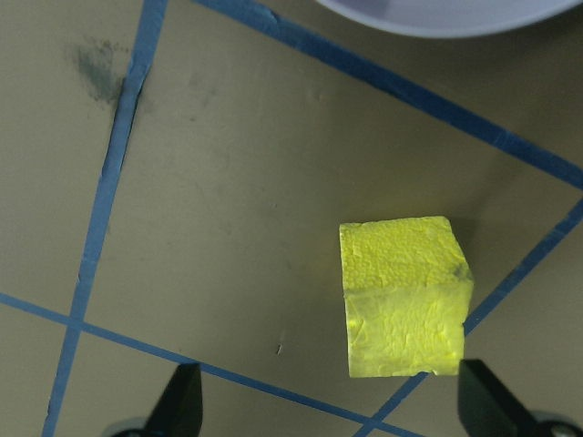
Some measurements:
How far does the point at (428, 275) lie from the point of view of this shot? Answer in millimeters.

179 millimeters

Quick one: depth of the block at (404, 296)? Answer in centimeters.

18.1 centimeters

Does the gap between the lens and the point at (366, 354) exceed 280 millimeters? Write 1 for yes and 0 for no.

0

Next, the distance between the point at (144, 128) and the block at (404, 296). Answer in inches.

5.8 inches

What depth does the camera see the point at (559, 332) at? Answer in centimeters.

26.7 centimeters

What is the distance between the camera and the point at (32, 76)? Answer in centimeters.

19.8 centimeters

